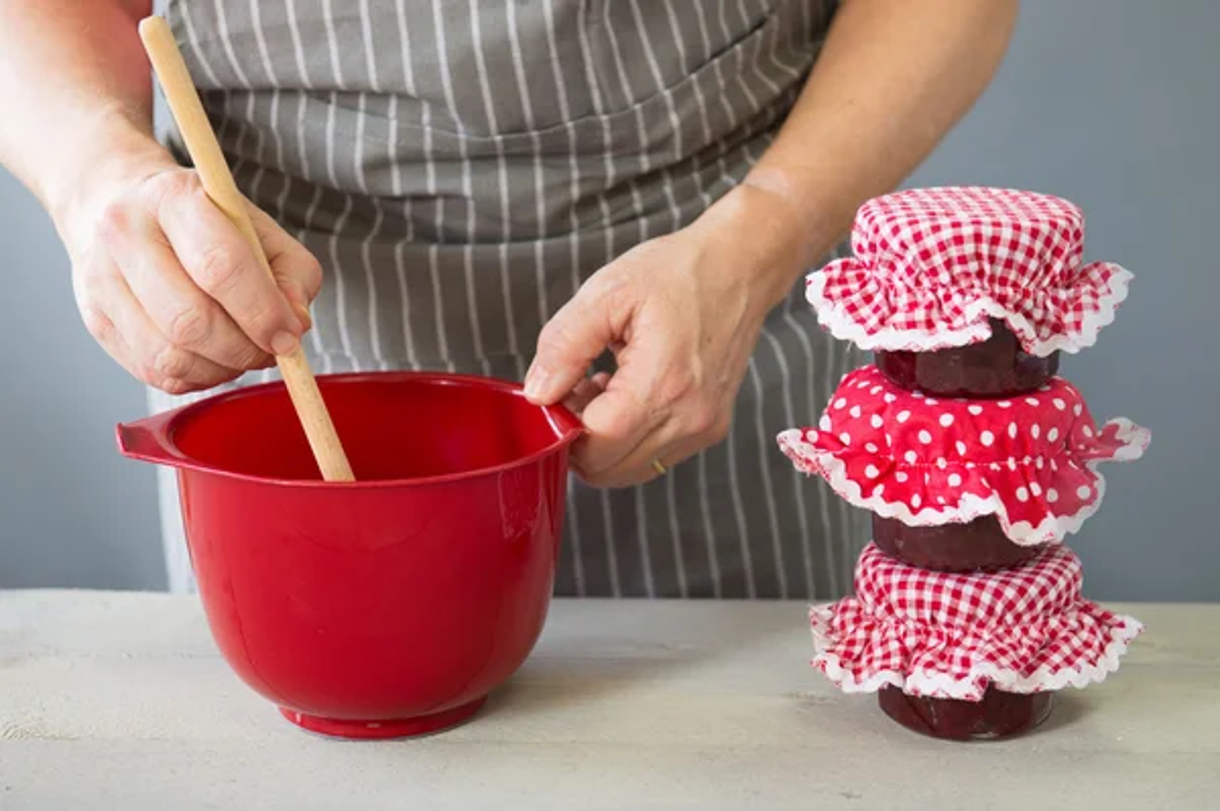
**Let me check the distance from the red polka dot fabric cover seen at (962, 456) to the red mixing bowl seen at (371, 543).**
~0.261 m

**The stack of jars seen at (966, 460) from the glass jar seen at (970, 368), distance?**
~0.040 m

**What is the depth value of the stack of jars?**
~1.091 m

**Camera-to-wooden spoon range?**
~1.134 m

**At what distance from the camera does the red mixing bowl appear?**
~1.079 m

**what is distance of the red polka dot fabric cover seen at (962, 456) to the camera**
~1.090 m

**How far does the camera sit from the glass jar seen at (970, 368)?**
~1.091 m

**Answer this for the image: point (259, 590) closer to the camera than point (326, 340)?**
yes

